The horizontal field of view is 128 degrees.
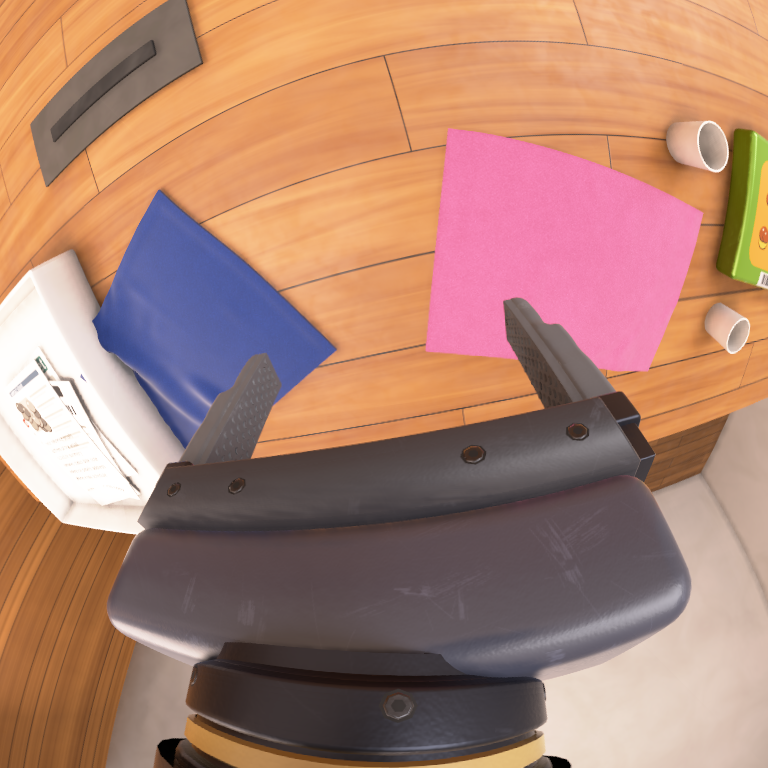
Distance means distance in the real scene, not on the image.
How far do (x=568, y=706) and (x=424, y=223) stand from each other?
2.125m

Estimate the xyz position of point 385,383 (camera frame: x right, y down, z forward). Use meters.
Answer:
(0.002, -0.001, 0.448)

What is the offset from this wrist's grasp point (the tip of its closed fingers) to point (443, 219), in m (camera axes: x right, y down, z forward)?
(0.061, -0.151, 0.169)

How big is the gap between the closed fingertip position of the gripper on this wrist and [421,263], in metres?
0.232

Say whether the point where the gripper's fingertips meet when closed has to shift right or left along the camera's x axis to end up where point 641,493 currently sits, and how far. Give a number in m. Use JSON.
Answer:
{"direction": "right", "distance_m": 0.041}

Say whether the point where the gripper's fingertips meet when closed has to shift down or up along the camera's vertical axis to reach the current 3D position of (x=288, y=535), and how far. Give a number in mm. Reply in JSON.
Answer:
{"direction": "down", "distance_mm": 45}

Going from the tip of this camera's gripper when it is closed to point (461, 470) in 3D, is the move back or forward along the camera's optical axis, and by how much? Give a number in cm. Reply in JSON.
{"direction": "back", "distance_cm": 9.6}

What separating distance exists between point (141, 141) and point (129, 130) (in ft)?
0.090

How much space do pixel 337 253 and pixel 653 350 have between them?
459 mm

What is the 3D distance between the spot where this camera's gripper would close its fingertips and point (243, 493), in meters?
0.102

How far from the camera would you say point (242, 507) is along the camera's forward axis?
0.063m

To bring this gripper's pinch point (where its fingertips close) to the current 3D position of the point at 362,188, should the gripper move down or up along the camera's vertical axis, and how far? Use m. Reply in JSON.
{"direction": "up", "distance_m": 0.179}

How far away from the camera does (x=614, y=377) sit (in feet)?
1.411

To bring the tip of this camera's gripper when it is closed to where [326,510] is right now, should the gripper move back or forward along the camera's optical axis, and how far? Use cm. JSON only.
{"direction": "back", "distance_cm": 9.6}

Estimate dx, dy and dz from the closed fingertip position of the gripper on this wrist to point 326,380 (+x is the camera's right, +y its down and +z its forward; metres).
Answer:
(-0.075, 0.014, 0.292)

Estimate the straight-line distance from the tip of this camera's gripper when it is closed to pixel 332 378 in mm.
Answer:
298

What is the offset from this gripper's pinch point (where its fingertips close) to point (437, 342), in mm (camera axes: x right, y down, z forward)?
(64, -32, 253)

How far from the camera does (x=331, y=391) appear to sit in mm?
457

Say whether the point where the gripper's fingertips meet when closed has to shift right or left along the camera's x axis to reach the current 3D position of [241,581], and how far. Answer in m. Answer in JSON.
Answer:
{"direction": "left", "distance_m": 0.024}

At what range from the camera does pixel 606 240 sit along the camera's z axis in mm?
320
